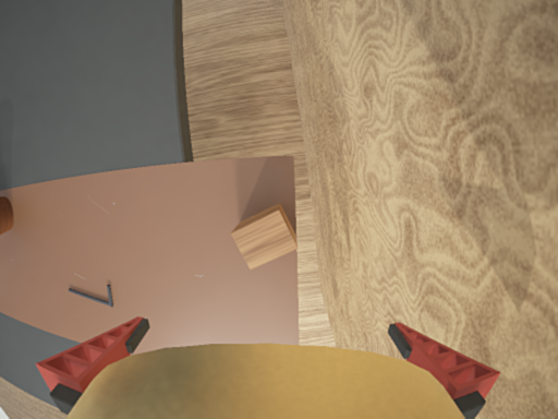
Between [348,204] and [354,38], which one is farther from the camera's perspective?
[348,204]

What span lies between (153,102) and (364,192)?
23.0cm

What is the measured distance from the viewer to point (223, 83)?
0.824 m

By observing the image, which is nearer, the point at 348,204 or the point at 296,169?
the point at 348,204

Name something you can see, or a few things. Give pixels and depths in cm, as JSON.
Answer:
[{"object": "hex key", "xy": [96, 299], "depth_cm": 25.8}, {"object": "block", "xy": [265, 237], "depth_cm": 20.1}]

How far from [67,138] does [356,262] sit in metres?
0.390

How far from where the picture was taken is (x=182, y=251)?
24.8 centimetres

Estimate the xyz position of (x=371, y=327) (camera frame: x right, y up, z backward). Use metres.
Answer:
(0.104, -0.134, -0.263)

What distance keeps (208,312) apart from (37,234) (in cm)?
27.0

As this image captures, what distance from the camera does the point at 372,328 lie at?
0.259 meters

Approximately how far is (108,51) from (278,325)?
362mm

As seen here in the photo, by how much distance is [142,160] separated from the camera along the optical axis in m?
0.235

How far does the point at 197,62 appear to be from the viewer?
31.94 inches

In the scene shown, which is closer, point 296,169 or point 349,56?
point 349,56

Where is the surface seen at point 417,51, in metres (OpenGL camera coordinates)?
(0.070, 0.080, -0.102)

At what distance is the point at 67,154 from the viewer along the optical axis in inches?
9.24

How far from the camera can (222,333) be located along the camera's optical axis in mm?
263

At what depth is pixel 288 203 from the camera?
0.238 meters
